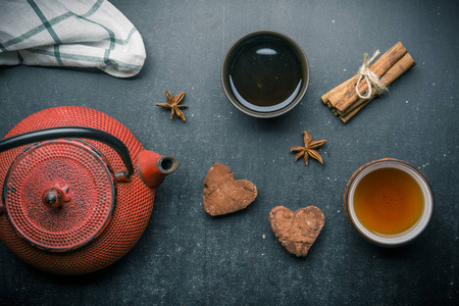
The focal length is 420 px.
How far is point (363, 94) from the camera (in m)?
0.378
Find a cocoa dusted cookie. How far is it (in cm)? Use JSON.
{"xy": [297, 227], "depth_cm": 37.6}
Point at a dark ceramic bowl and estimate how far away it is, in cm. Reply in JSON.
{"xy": [278, 106], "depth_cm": 37.7}
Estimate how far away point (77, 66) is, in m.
0.395
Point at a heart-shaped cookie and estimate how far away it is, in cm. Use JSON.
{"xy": [225, 191], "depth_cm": 38.1}
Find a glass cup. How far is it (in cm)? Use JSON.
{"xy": [389, 237], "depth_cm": 35.6}
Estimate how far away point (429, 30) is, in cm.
39.5
